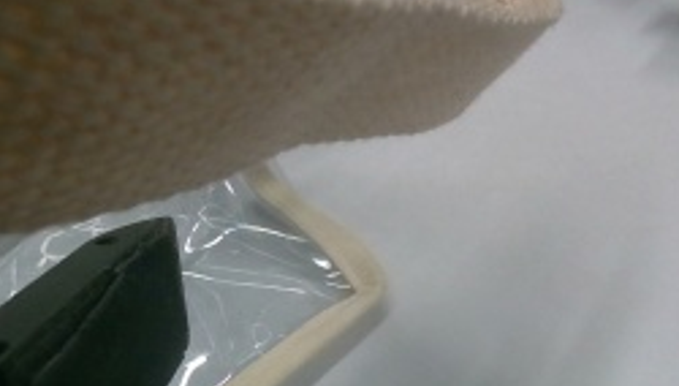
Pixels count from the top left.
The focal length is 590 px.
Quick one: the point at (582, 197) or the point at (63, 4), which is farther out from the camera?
The point at (582, 197)
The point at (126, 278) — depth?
About 7.8 cm
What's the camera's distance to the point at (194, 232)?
About 18.9 cm
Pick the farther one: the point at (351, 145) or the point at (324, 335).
The point at (351, 145)
